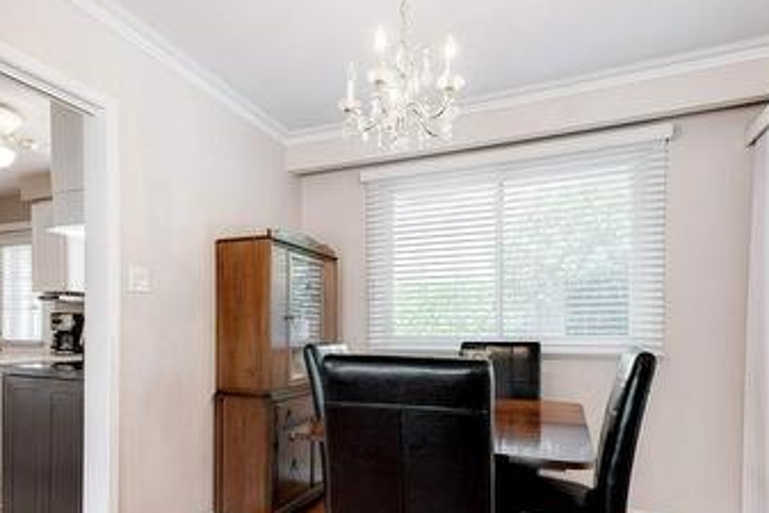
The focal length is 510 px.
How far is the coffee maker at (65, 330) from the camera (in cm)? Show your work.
Edge pixels: (63, 312), (63, 352)
Physical size ≈ 29.4 cm
Size in pixels = 352 - 312 = 40 px
Depth = focal length · physical size / size in pixels = 510 · 29.4 / 40 = 374.9 cm
